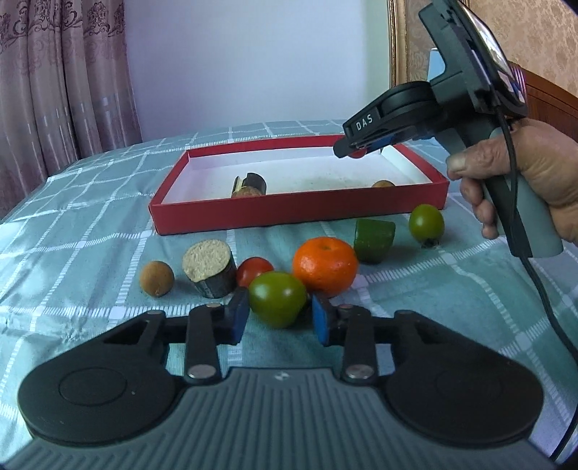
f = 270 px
In the photo, is the orange located at (325, 265) further right or further left than the checked cloth located at (72, 231)?
right
In image coordinates, is the green tomato located at (277, 298) located right or left of the checked cloth located at (72, 231)?
right
What depth direction, closer to the camera or farther from it, takes the checked cloth located at (72, 231) to the green tomato located at (277, 298)?
closer
